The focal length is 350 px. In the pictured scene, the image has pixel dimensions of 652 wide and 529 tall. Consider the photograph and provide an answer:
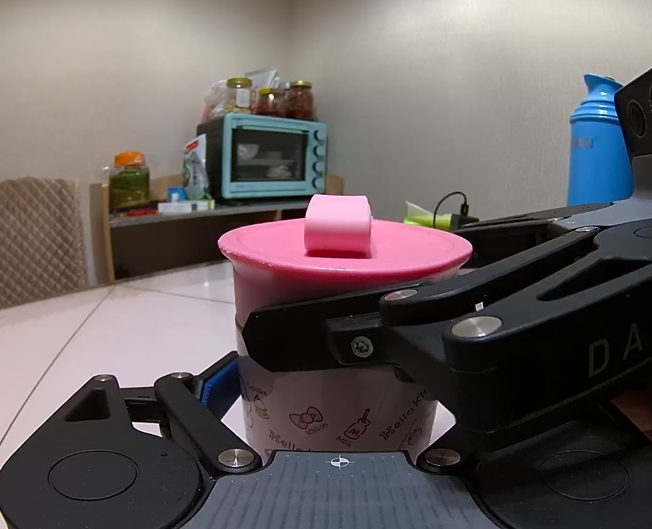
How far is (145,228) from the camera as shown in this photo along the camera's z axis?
3.457 ft

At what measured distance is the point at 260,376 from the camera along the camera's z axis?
0.099 m

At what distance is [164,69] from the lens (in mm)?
1061

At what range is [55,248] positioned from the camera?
0.828 meters

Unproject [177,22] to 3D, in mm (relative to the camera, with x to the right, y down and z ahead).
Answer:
(-584, -941, 1035)

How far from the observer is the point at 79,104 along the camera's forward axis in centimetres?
88.3

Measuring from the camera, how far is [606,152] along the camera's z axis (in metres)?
0.324

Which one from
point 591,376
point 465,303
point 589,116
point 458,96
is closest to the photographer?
point 591,376

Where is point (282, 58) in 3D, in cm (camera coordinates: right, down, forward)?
(-20.0, -92.7, 137.9)

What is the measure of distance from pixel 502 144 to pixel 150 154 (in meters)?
1.155

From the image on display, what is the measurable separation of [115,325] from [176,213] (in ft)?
2.066

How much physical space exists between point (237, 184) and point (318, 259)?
109.0 centimetres

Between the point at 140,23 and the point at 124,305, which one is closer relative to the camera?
the point at 124,305

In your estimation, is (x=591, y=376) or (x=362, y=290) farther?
(x=362, y=290)

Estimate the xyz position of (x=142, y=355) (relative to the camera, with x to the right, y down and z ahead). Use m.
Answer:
(-0.169, 0.083, 0.285)

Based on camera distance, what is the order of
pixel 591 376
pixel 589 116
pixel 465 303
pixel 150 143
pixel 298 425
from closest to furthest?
pixel 591 376
pixel 465 303
pixel 298 425
pixel 589 116
pixel 150 143

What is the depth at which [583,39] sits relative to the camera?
1.992 ft

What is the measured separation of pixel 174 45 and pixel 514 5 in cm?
118.4

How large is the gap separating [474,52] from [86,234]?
1.375m

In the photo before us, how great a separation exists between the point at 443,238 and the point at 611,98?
1.471ft

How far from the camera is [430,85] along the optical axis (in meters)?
0.978

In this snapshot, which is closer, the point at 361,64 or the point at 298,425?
the point at 298,425

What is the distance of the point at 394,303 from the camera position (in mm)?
69
